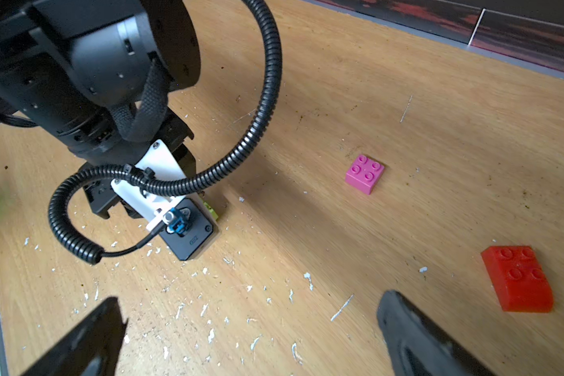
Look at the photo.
Query: which direction does the red studded plastic brick at (x=523, y=290) need to be dragged to reach the pink studded plastic brick at (x=366, y=171), right or left?
Result: left
Query: Compared with the red studded plastic brick at (x=523, y=290), is the pink studded plastic brick at (x=366, y=171) down or up in the picture?
Result: up
Query: Does a forward move of 0.5 m take the gripper's fingertips past the pink studded plastic brick at (x=366, y=171)?
Result: yes
Query: Moving forward 0.2 m, would the gripper's fingertips go farther than the red studded plastic brick at (x=523, y=290)?
Result: yes
